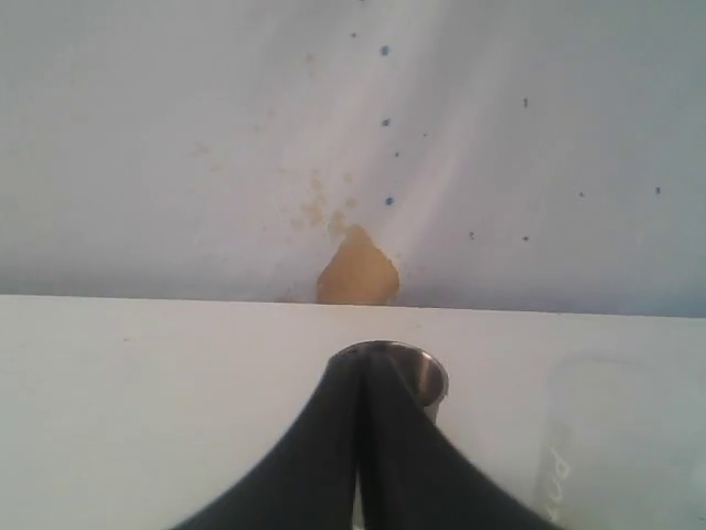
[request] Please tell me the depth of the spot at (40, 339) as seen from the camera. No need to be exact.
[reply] Estimated at 0.64 m.
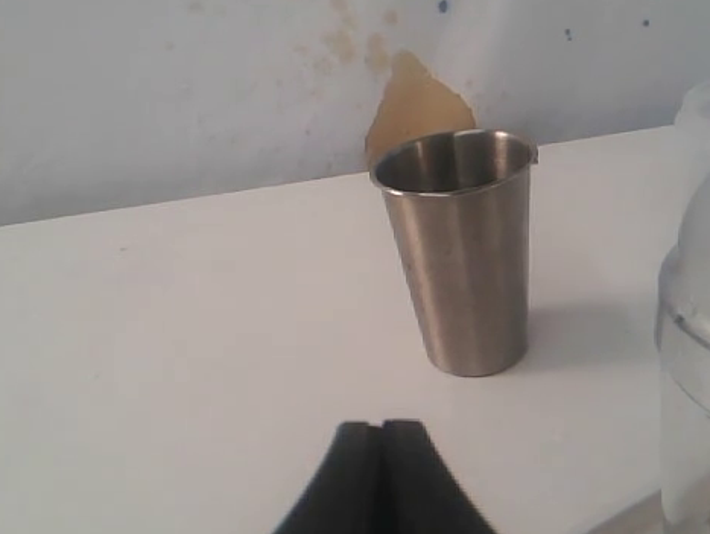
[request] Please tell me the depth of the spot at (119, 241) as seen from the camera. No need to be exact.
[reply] Estimated at 0.70 m.
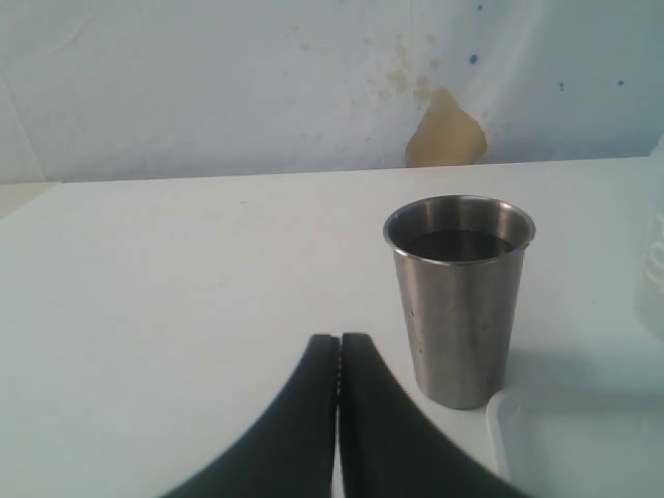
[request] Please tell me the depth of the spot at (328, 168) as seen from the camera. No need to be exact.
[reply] Estimated at 0.80 m.
